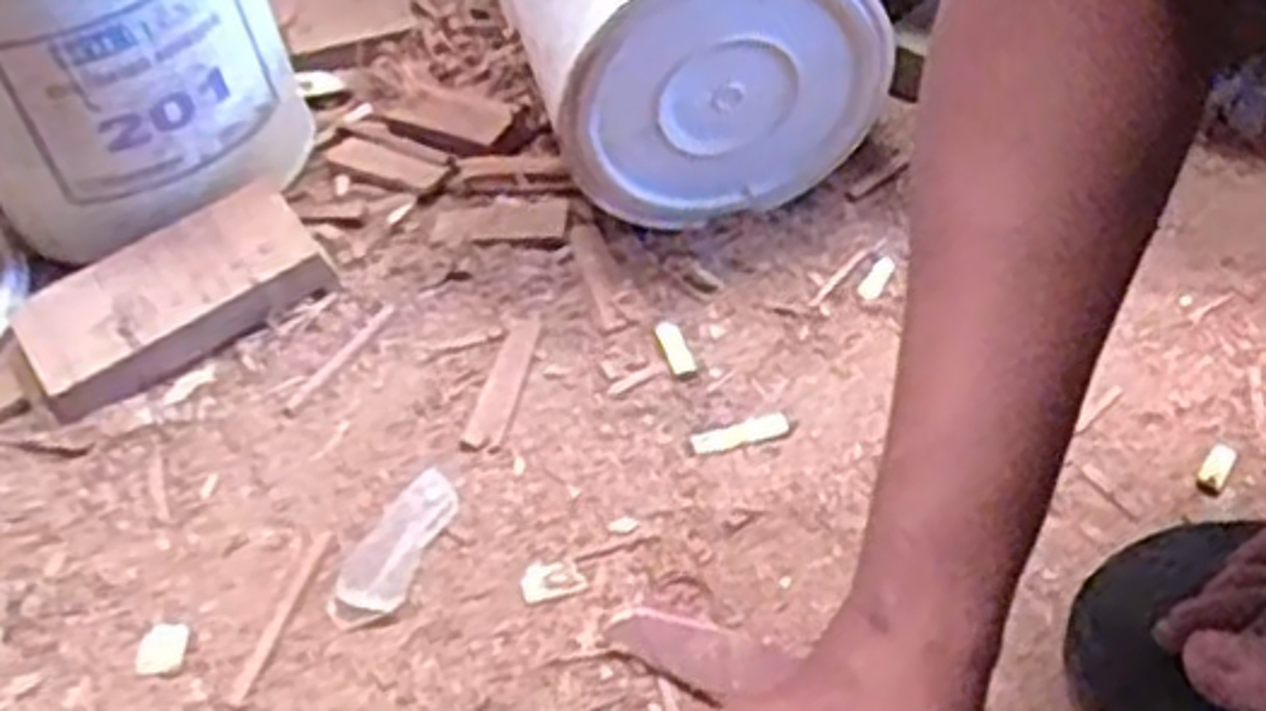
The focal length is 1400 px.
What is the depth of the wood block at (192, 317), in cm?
71.3
